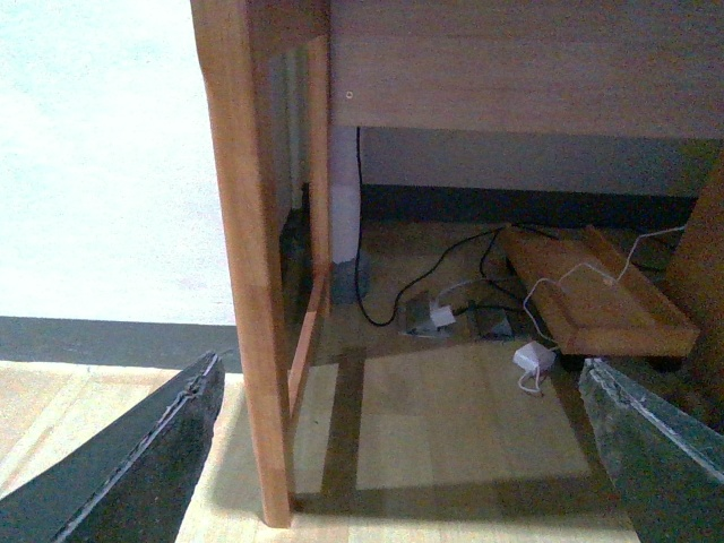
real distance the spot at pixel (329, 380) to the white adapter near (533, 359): 0.394 m.
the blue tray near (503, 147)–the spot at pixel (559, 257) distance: No blue tray in this image.
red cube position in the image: Red cube not found.
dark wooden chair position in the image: Not found.
